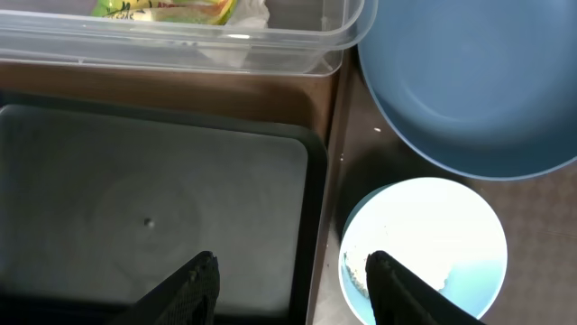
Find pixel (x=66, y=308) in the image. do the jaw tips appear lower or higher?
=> higher
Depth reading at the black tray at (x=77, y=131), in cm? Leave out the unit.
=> 23.1
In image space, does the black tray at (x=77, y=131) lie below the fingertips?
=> no
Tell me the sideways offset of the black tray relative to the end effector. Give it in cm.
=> left 17.0
